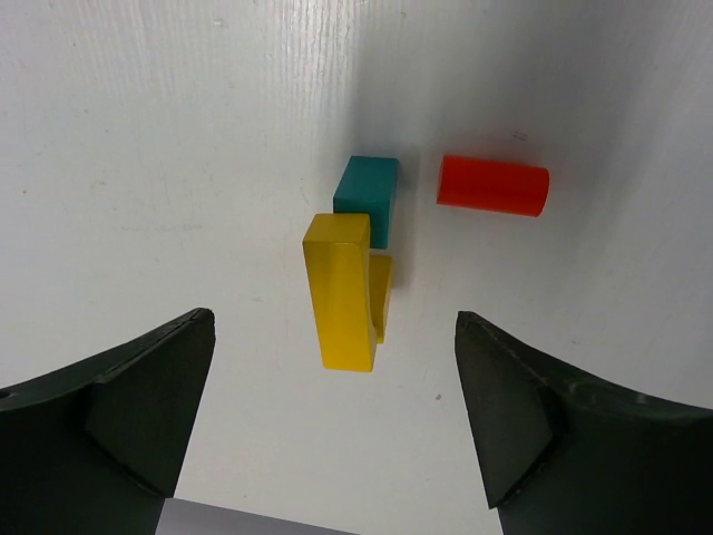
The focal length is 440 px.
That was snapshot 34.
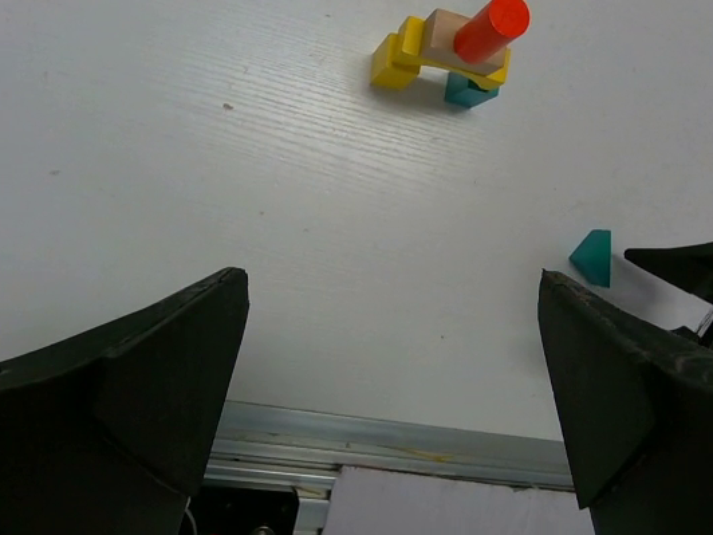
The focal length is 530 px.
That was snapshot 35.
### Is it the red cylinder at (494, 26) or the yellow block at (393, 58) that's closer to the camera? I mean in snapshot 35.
The red cylinder.

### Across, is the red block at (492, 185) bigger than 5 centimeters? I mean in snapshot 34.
No.

